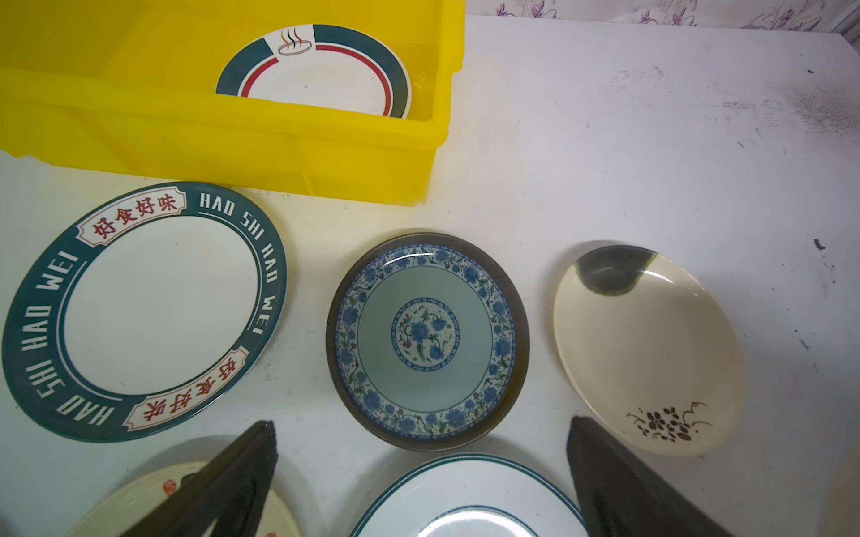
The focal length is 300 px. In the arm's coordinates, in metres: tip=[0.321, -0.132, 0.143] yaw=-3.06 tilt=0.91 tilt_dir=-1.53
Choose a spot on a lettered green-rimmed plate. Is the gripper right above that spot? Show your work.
Lettered green-rimmed plate: at (144, 311)
Going straight down, the gripper lands at: (410, 428)
Offset right in the picture ≈ -0.198 m
Offset up in the picture ≈ 0.074 m
Picture right, in the arm's axes = (cos(yaw), sin(yaw)) = (cos(-3.06), sin(-3.06)) = (-0.997, -0.082)
Picture up, in the arm's axes = (-sin(yaw), cos(yaw)) = (0.082, -0.997)
Move = offset right · picture right + offset up · picture up = -0.198 · (-0.997, -0.082) + 0.074 · (0.082, -0.997) = (0.203, -0.058) m
Target = tip + move = (0.321, -0.132) + (0.203, -0.058) = (0.524, -0.190) m
Distance to move = √(0.203² + (-0.058)²) = 0.211 m
Lined up (within 0.02 m)? 0.211 ≥ 0.02, so no
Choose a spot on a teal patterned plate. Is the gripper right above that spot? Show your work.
Teal patterned plate: at (426, 341)
Going straight down, the gripper lands at: (410, 428)
Offset right in the picture ≈ 0.012 m
Offset up in the picture ≈ 0.056 m
Picture right, in the arm's axes = (cos(yaw), sin(yaw)) = (cos(-3.06), sin(-3.06)) = (-0.997, -0.082)
Picture up, in the arm's axes = (-sin(yaw), cos(yaw)) = (0.082, -0.997)
Move = offset right · picture right + offset up · picture up = 0.012 · (-0.997, -0.082) + 0.056 · (0.082, -0.997) = (-0.007, -0.057) m
Target = tip + move = (0.321, -0.132) + (-0.007, -0.057) = (0.314, -0.189) m
Distance to move = √((-0.007)² + (-0.057)²) = 0.057 m
Lined up (within 0.02 m)? 0.057 ≥ 0.02, so no
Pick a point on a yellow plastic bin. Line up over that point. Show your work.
Yellow plastic bin: at (279, 153)
Going straight down, the gripper lands at: (410, 428)
Offset right in the picture ≈ -0.101 m
Offset up in the picture ≈ 0.173 m
Picture right, in the arm's axes = (cos(yaw), sin(yaw)) = (cos(-3.06), sin(-3.06)) = (-0.997, -0.082)
Picture up, in the arm's axes = (-sin(yaw), cos(yaw)) = (0.082, -0.997)
Move = offset right · picture right + offset up · picture up = -0.101 · (-0.997, -0.082) + 0.173 · (0.082, -0.997) = (0.115, -0.164) m
Target = tip + move = (0.321, -0.132) + (0.115, -0.164) = (0.436, -0.296) m
Distance to move = √(0.115² + (-0.164)²) = 0.200 m
Already lined up (within 0.02 m)? 0.200 ≥ 0.02, so no
